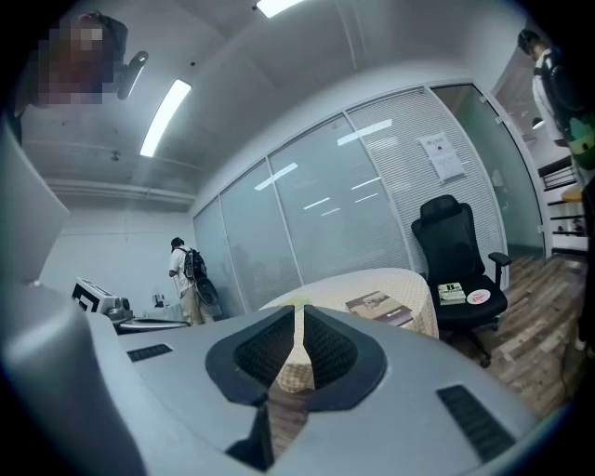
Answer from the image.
(1) does point <191, 171> sit closer to the lens than the brown book at <379, 304> does
Solution: No
(2) Find the depth of point <265, 294>. (Unit: centimeters)
Solution: Approx. 173 cm
(3) Which object, point <386, 155> or point <226, 178>, has more distance to the camera?
Solution: Point <226, 178>
(4) Compute the depth of point <423, 231> in camera coordinates. (Unit: centimeters)
Solution: Approx. 90 cm
(5) Judge whether point <297, 254> lies more than 200 cm away from the camera.
Solution: No
